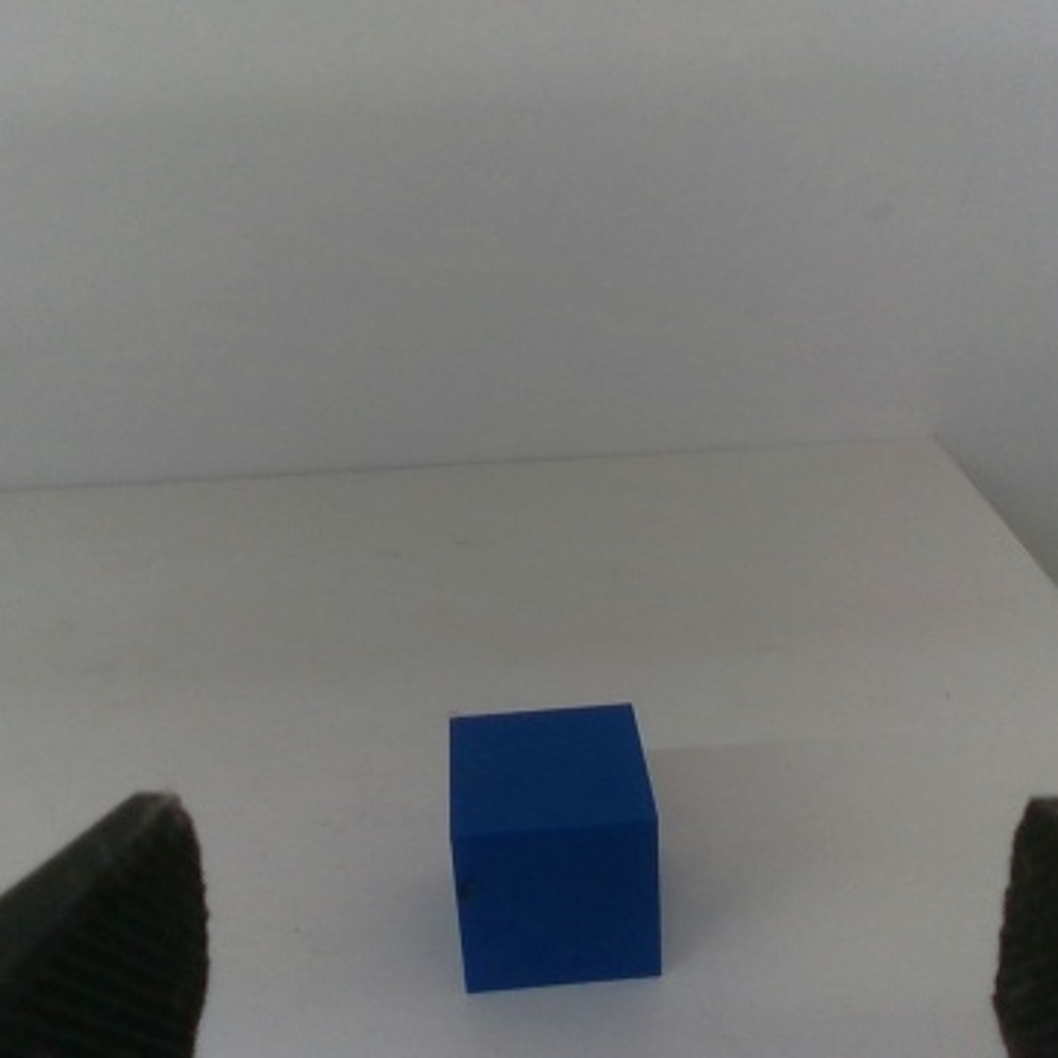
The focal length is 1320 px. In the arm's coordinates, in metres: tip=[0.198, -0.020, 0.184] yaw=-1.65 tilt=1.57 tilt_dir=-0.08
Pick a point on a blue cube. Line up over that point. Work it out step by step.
Blue cube: pixel (553, 841)
Spot straight below the gripper: below the picture
Error right in the picture ≈ -0.010 m
Error up in the picture ≈ 0.169 m
Picture right, in the arm's axes = (cos(yaw), sin(yaw)) = (cos(-1.65), sin(-1.65)) = (-0.079, -0.997)
Picture up, in the arm's axes = (-sin(yaw), cos(yaw)) = (0.997, -0.079)
Move = error right × picture right + error up × picture up = -0.010 × (-0.079, -0.997) + 0.169 × (0.997, -0.079) = (0.169, -0.003) m
New position = tip + move = (0.198, -0.020) + (0.169, -0.003) = (0.367, -0.023) m
Distance to move = √(0.169² + (-0.003)²) = 0.169 m
Lined up already (within 0.02 m)? 0.169 ≥ 0.02, so no
